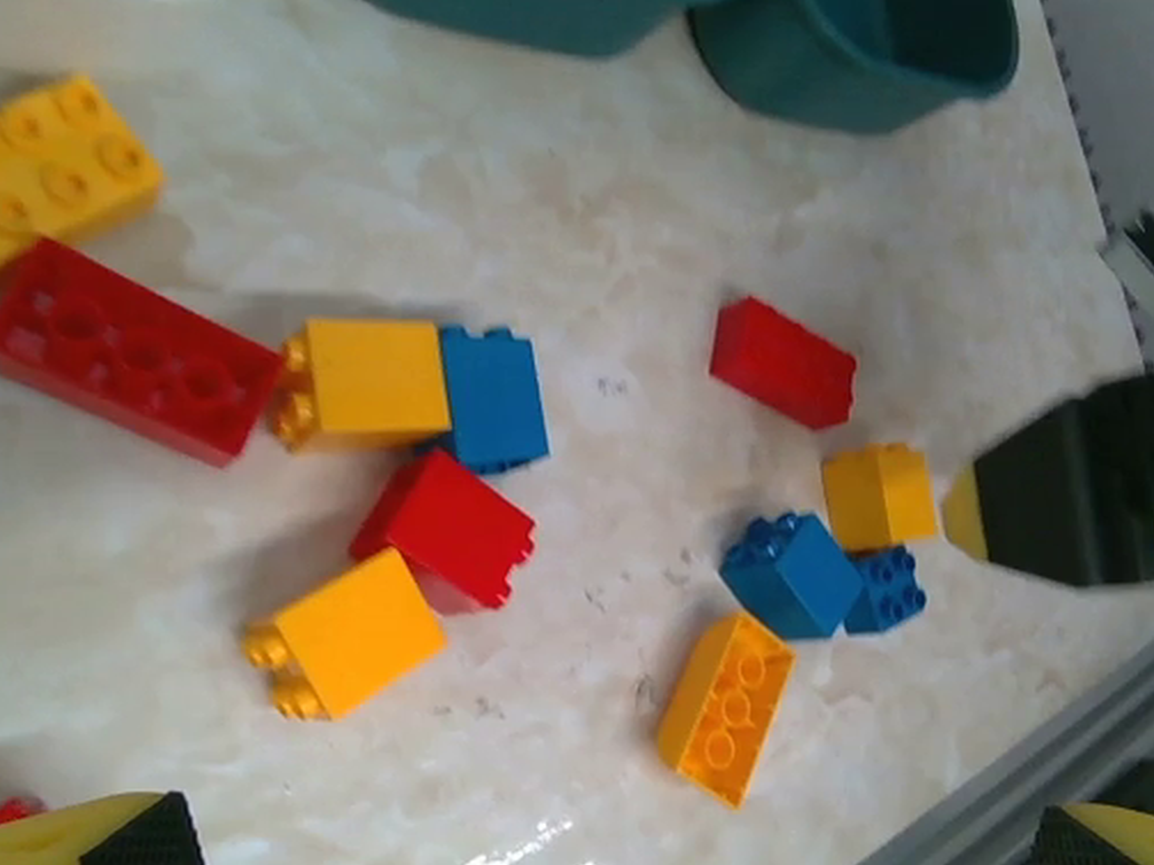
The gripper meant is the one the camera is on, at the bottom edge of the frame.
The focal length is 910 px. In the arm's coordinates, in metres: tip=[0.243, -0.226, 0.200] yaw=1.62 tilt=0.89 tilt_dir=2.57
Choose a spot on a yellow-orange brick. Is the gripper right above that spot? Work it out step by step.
Yellow-orange brick: at (726, 696)
Where the gripper would land: (204, 767)
Error right in the picture ~ 0.168 m
Error up in the picture ~ 0.023 m
Picture right, in the arm's axes = (cos(yaw), sin(yaw)) = (cos(1.62), sin(1.62)) = (-0.049, 0.999)
Picture up, in the arm's axes = (-sin(yaw), cos(yaw)) = (-0.999, -0.049)
Move = error right * picture right + error up * picture up = 0.168 * (-0.049, 0.999) + 0.023 * (-0.999, -0.049) = (-0.031, 0.167) m
New position = tip + move = (0.243, -0.226) + (-0.031, 0.167) = (0.212, -0.059) m
Length of the move = sqrt((-0.031)**2 + 0.167**2) = 0.170 m
Lined up (within 0.02 m)? 0.170 >= 0.02, so no
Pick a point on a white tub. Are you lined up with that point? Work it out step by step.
White tub: at (12, 12)
Where the gripper would land: (204, 767)
Error right in the picture ~ -0.069 m
Error up in the picture ~ 0.167 m
Picture right, in the arm's axes = (cos(yaw), sin(yaw)) = (cos(1.62), sin(1.62)) = (-0.049, 0.999)
Picture up, in the arm's axes = (-sin(yaw), cos(yaw)) = (-0.999, -0.049)
Move = error right * picture right + error up * picture up = -0.069 * (-0.049, 0.999) + 0.167 * (-0.999, -0.049) = (-0.163, -0.077) m
New position = tip + move = (0.243, -0.226) + (-0.163, -0.077) = (0.080, -0.303) m
Length of the move = sqrt((-0.163)**2 + (-0.077)**2) = 0.180 m
Lined up (within 0.02 m)? 0.180 >= 0.02, so no
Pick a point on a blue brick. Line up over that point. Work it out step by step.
Blue brick: at (492, 379)
Where the gripper would land: (204, 767)
Error right in the picture ~ 0.063 m
Error up in the picture ~ 0.113 m
Picture right, in the arm's axes = (cos(yaw), sin(yaw)) = (cos(1.62), sin(1.62)) = (-0.049, 0.999)
Picture up, in the arm's axes = (-sin(yaw), cos(yaw)) = (-0.999, -0.049)
Move = error right * picture right + error up * picture up = 0.063 * (-0.049, 0.999) + 0.113 * (-0.999, -0.049) = (-0.116, 0.057) m
New position = tip + move = (0.243, -0.226) + (-0.116, 0.057) = (0.127, -0.169) m
Length of the move = sqrt((-0.116)**2 + 0.057**2) = 0.129 m
Lined up already (within 0.02 m)? 0.129 >= 0.02, so no
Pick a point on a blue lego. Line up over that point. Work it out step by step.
Blue lego: at (889, 599)
Where the gripper would land: (204, 767)
Error right in the picture ~ 0.255 m
Error up in the picture ~ 0.064 m
Picture right, in the arm's axes = (cos(yaw), sin(yaw)) = (cos(1.62), sin(1.62)) = (-0.049, 0.999)
Picture up, in the arm's axes = (-sin(yaw), cos(yaw)) = (-0.999, -0.049)
Move = error right * picture right + error up * picture up = 0.255 * (-0.049, 0.999) + 0.064 * (-0.999, -0.049) = (-0.076, 0.252) m
New position = tip + move = (0.243, -0.226) + (-0.076, 0.252) = (0.167, 0.026) m
Length of the move = sqrt((-0.076)**2 + 0.252**2) = 0.263 m
Lined up already (within 0.02 m)? 0.263 >= 0.02, so no
